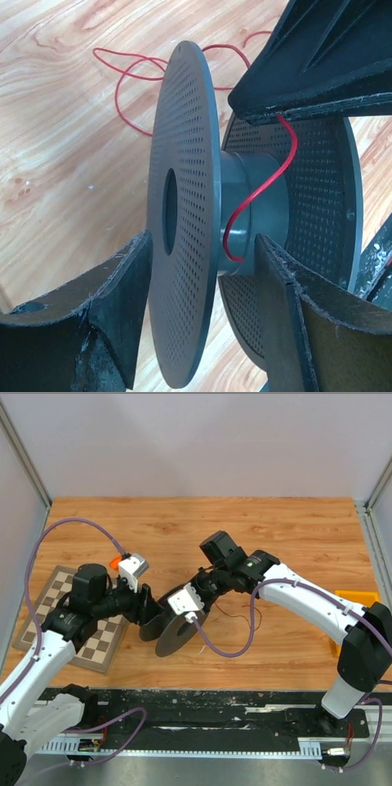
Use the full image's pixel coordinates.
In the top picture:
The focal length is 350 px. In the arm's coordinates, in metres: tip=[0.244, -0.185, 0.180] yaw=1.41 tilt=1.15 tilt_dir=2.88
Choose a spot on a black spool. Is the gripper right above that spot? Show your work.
Black spool: at (184, 163)
Going straight down, the gripper lands at: (202, 240)
Gap right in the picture ≈ -0.006 m
Gap up in the picture ≈ 0.038 m
Picture right, in the arm's axes = (cos(yaw), sin(yaw)) = (cos(1.41), sin(1.41)) = (0.160, 0.987)
Picture up, in the arm's axes = (-sin(yaw), cos(yaw)) = (-0.987, 0.160)
Move = gap right × picture right + gap up × picture up = -0.006 × (0.160, 0.987) + 0.038 × (-0.987, 0.160) = (-0.038, 0.000) m
New position = tip + move = (0.244, -0.185) + (-0.038, 0.000) = (0.206, -0.185) m
Length of the move = √((-0.038)² + 0.000²) = 0.038 m
Lined up (within 0.02 m)? 0.038 ≥ 0.02, so no
